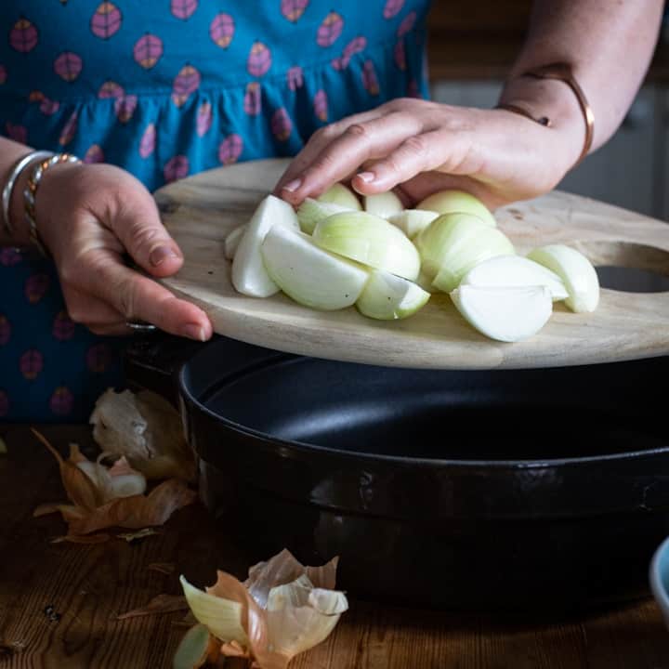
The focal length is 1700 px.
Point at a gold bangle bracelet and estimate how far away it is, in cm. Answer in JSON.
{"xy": [577, 91], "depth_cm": 115.3}
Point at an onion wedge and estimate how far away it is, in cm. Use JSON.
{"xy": [515, 275], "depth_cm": 95.7}
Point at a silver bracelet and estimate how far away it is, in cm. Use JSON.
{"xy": [33, 194], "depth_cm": 107.8}
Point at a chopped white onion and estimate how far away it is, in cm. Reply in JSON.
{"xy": [311, 270], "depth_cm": 96.5}
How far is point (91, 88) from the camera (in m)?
1.155
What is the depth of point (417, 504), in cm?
83.7
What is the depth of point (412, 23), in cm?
124.7
